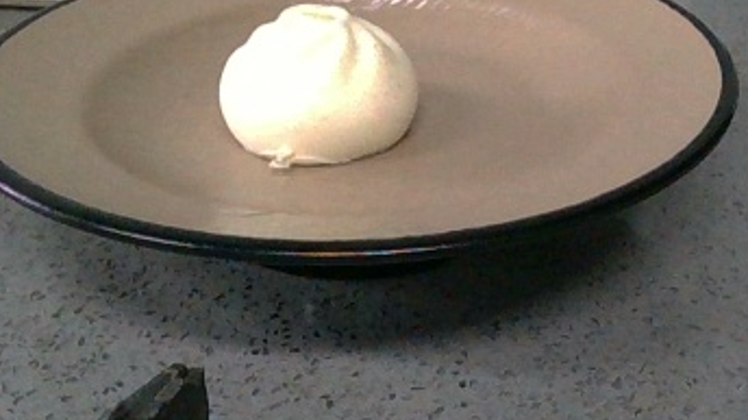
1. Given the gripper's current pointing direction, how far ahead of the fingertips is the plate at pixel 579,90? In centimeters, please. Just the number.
18.4
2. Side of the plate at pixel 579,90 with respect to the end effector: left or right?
right
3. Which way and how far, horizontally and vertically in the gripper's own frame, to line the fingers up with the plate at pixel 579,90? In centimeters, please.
2.6 to the right, 4.0 down
